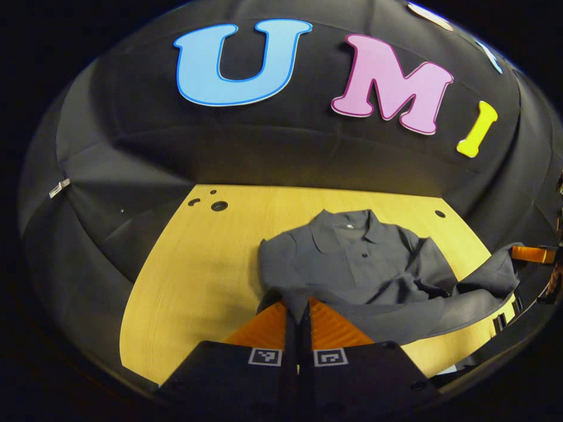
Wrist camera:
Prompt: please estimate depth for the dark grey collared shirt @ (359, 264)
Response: 0.388 m

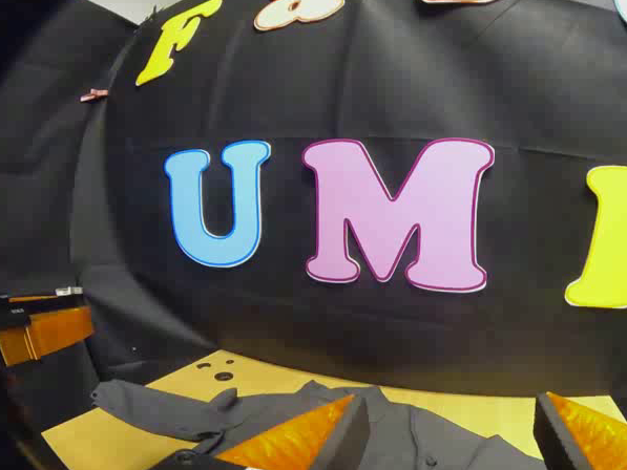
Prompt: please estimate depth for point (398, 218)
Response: 0.610 m

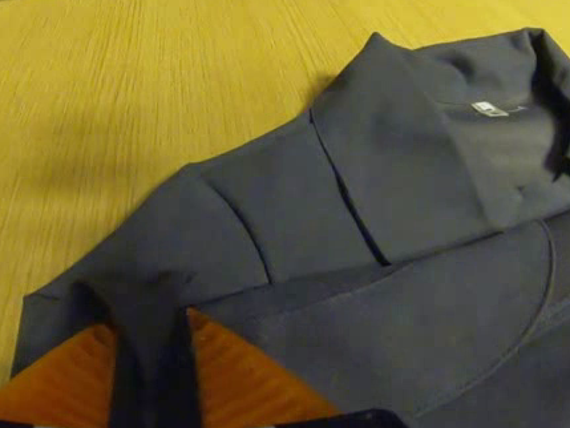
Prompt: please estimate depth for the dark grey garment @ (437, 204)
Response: 0.193 m

